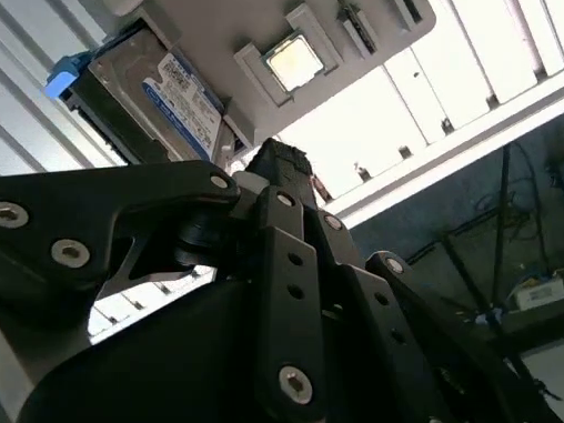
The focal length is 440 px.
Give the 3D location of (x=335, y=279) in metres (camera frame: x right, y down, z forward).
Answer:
(0.013, 0.016, 0.110)

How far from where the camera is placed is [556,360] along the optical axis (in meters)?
1.677

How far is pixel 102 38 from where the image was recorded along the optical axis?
32.9 centimetres

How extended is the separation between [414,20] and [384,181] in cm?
14.4

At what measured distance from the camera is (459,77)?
35.8 cm

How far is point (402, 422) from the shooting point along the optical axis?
0.071 m

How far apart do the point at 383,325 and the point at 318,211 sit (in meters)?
0.051

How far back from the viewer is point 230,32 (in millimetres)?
323

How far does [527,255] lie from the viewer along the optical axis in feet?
4.940

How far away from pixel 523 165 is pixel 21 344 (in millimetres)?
1487

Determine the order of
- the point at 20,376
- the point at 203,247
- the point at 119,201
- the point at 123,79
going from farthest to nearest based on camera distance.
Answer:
the point at 123,79 > the point at 203,247 > the point at 119,201 > the point at 20,376

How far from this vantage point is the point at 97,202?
86mm

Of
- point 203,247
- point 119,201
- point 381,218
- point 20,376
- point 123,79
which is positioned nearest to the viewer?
point 20,376

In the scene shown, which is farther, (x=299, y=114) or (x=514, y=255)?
(x=514, y=255)

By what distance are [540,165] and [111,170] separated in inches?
58.51

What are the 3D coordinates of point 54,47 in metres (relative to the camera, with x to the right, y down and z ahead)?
(-0.180, -0.130, 0.330)

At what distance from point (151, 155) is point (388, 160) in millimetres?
241

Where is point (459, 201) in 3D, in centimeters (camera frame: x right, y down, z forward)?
(54.5, -3.2, 139.3)

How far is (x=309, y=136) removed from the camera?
380 mm

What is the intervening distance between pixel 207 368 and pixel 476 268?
1584mm

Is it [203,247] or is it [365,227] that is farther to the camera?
[365,227]

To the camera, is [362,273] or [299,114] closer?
[362,273]

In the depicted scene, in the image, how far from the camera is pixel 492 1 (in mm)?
328
